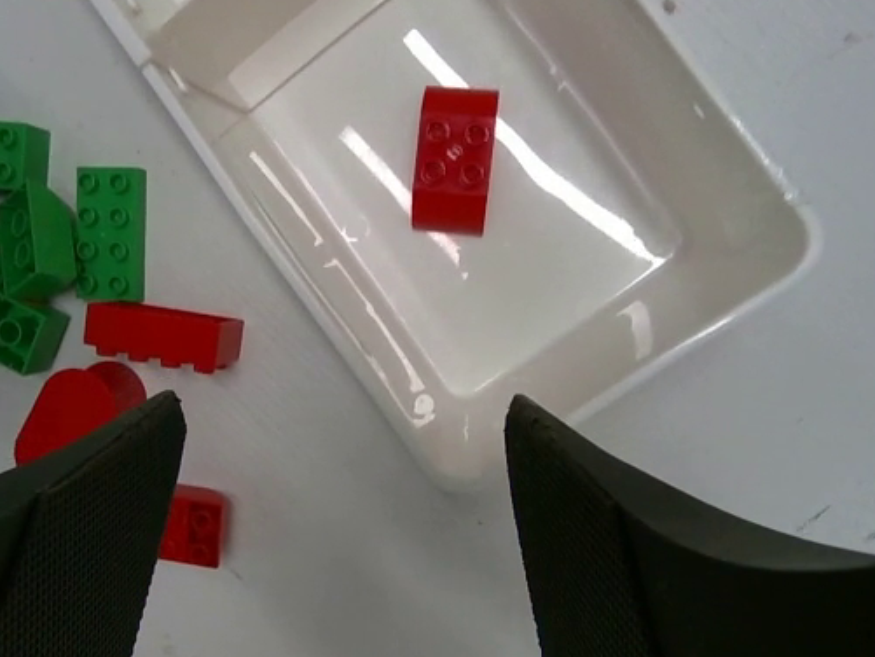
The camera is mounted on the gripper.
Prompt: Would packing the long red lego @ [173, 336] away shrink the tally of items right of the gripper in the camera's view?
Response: no

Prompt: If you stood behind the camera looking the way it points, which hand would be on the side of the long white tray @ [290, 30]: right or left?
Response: left

